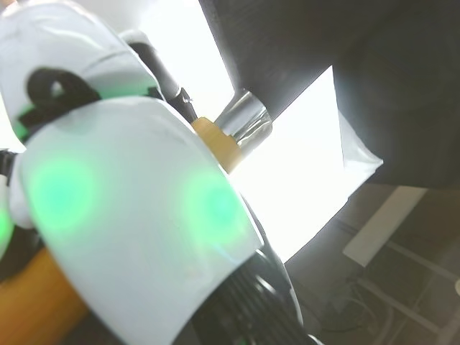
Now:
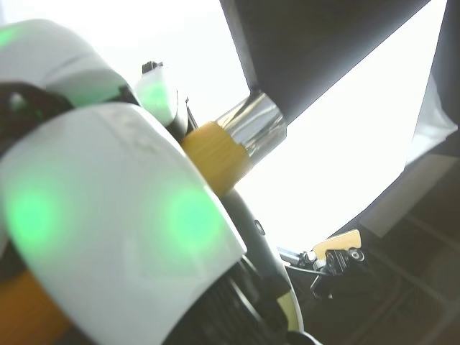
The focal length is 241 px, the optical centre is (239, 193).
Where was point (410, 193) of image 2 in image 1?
[389, 222]
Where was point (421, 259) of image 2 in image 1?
[410, 288]
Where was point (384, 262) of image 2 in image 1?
[375, 293]
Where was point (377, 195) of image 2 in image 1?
[325, 225]
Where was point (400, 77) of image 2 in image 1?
[311, 126]
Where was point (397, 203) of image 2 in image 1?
[379, 232]
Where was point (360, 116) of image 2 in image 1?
[282, 159]
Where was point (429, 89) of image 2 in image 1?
[347, 133]
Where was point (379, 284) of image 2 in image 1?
[372, 317]
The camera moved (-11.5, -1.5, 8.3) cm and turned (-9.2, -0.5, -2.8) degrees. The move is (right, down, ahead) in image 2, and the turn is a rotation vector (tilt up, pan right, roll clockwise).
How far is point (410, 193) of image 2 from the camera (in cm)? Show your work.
Same point in image 1: (389, 222)
Lens distortion: too large to triangulate
Estimated depth: about 192.3 cm
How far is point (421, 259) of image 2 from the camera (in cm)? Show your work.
Same point in image 1: (410, 288)
Lens distortion: too large to triangulate
Estimated depth: about 194.4 cm
